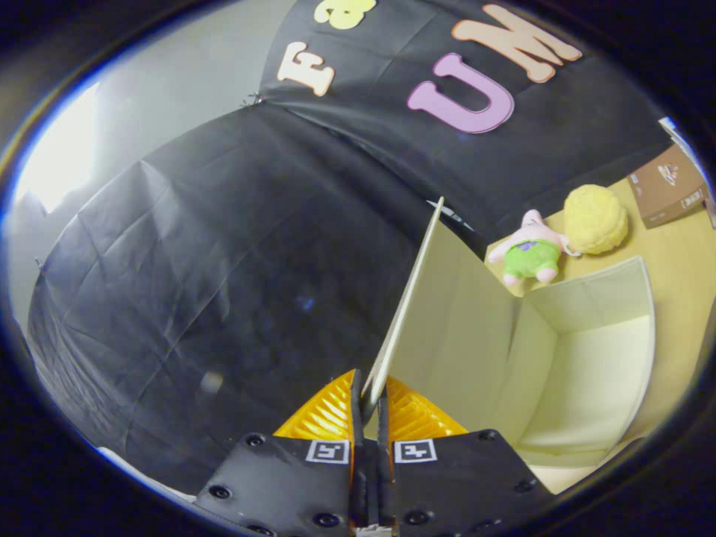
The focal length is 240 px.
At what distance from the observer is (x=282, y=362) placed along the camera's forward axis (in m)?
0.547

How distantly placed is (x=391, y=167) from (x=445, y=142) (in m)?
0.274

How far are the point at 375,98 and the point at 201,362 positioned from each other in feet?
3.709

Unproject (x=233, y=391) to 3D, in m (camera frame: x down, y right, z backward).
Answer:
(0.341, -0.314, -0.476)

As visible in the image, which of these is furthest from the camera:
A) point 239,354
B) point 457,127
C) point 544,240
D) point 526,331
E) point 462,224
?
point 462,224

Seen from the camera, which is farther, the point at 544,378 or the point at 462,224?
the point at 462,224

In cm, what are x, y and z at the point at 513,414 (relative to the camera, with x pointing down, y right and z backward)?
(22.1, 20.4, -21.8)

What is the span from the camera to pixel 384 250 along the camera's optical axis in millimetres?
763

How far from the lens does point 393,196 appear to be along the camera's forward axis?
87.4cm

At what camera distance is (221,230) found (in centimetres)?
65.0

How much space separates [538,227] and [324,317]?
606 millimetres

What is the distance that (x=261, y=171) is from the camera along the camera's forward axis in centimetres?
77.0

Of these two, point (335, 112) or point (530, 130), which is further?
point (335, 112)

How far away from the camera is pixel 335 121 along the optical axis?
902 millimetres

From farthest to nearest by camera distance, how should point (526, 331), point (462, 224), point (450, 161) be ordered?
point (462, 224) > point (450, 161) > point (526, 331)

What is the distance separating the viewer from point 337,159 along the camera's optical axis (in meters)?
0.885

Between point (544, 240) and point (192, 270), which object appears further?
point (192, 270)

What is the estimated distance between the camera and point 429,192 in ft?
3.109

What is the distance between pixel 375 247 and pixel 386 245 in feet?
0.133

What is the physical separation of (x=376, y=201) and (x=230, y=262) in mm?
547

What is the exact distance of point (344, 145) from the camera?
35.90 inches

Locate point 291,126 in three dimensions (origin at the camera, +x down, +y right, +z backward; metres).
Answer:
(-0.737, -0.311, -0.901)

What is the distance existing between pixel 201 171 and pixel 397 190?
0.762 meters
